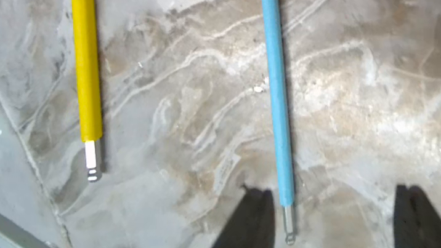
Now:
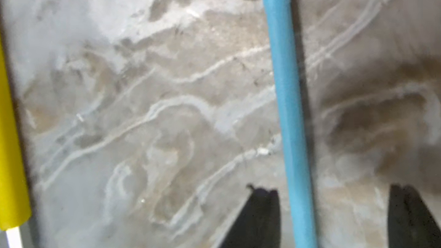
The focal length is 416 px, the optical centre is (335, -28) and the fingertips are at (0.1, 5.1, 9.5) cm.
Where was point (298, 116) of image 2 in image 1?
[280, 62]
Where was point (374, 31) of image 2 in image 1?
[329, 4]
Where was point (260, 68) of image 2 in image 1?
[257, 30]
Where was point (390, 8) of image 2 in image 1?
out of view
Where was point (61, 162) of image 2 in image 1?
[125, 97]
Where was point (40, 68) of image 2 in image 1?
[117, 29]
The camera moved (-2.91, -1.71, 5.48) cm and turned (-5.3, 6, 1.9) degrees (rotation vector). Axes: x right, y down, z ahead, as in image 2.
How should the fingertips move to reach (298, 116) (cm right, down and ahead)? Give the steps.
In image 1: (280, 62)
Lens distortion: small
With the camera's turn undone = (280, 62) rotated by (5.3, -6, -1.9) degrees = (239, 26)
Parallax in y = 26 − 116 = -90 px
Pixels from centre = 26 − (-28) = 54 px
Depth = (focal length × move down − pixels from centre × move ahead) / parallax = (416 × (-1.71) − 54 × 5.48) / (-90) = (-711.36 − 295.92) / (-90) = -1007.28 / (-90) = 11.2 cm
Right of the camera ≈ -1.0 cm
Down from the camera ≈ 3.6 cm
From the fingertips = (right, down, depth) − fingertips = (-1.0, 3.6, 11.2) − (0.1, 5.1, 9.5) = (-1.1, -1.5, 1.7) cm
Between the fingers? no
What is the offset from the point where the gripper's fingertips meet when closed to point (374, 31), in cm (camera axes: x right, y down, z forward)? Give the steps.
In image 1: (329, 4)
Lens distortion: small
With the camera's turn undone = (329, 4) rotated by (5.3, -6, -1.9) degrees = (286, -34)
Parallax in x = 286 − 374 = -88 px
Pixels from centre = 286 − 335 = -49 px
Depth = (focal length × move right − pixels from centre × move ahead) / parallax = (416 × (-2.91) − (-49) × 5.48) / (-88) = (-1210.56 − (-268.52)) / (-88) = -942.04 / (-88) = 10.7 cm
Right of the camera = (x − centre x) × depth / focal length = (374 − 335) × 10.7 / 416 = 1.0 cm
Down from the camera = (y − centre y) × depth / focal length = (31 − (-28)) × 10.7 / 416 = 1.5 cm
From the fingertips = (right, down, depth) − fingertips = (1.0, 1.5, 10.7) − (0.1, 5.1, 9.5) = (0.9, -3.6, 1.2) cm
Between the fingers? no
